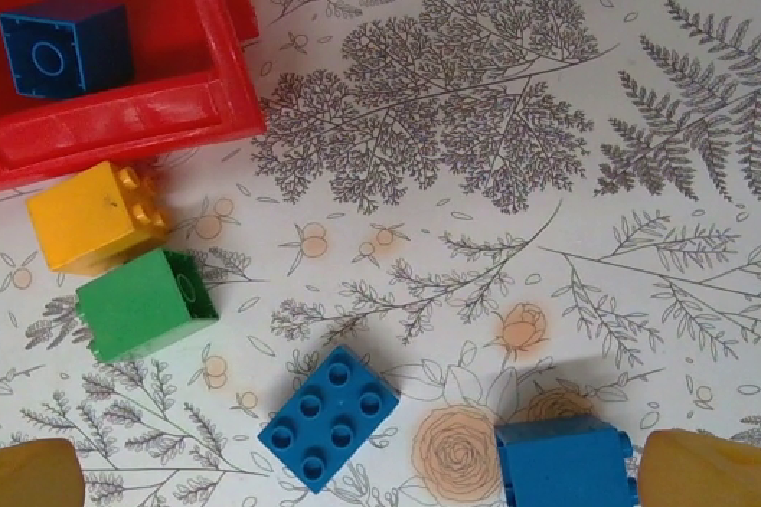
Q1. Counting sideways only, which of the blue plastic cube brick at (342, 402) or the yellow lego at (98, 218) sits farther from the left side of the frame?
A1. The blue plastic cube brick

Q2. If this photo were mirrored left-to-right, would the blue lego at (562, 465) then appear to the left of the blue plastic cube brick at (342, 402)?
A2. Yes

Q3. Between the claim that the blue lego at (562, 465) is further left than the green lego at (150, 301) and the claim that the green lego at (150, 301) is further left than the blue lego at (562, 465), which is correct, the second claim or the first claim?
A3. The second claim

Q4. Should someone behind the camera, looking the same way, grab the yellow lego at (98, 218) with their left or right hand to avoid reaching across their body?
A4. Left

